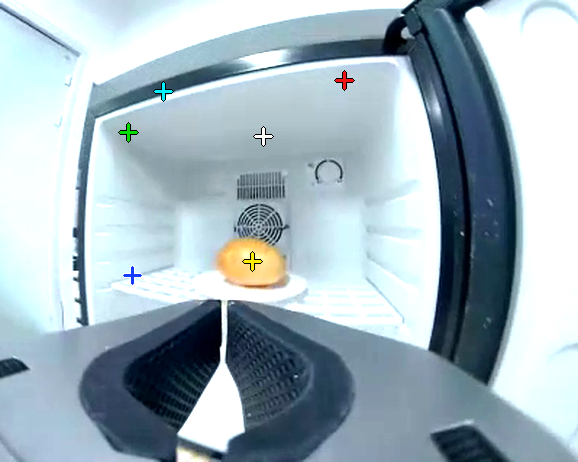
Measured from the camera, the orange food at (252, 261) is 28.3 centimetres away.
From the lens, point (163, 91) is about 18.4 centimetres away.
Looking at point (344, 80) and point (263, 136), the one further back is point (263, 136).
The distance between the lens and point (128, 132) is 23.3 centimetres.
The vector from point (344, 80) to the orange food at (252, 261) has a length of 23.0 centimetres.
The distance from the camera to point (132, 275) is 28.5 centimetres.
